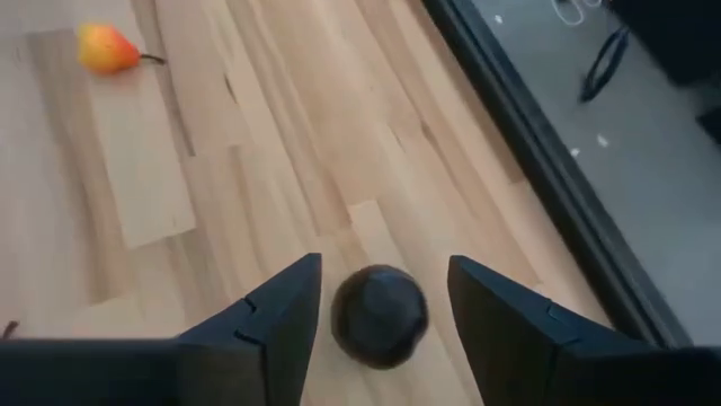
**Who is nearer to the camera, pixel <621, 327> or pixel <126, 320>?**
When pixel <621, 327> and pixel <126, 320> are compared by distance to the camera, the closer is pixel <126, 320>.

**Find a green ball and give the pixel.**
This image doesn't seem to have a green ball in it.

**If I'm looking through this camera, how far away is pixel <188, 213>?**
In this image, the depth of pixel <188, 213> is roughly 235 millimetres.

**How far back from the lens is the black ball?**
The estimated depth of the black ball from the camera is 191 millimetres.

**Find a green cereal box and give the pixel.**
I can't answer that: there isn't a green cereal box in the photo.

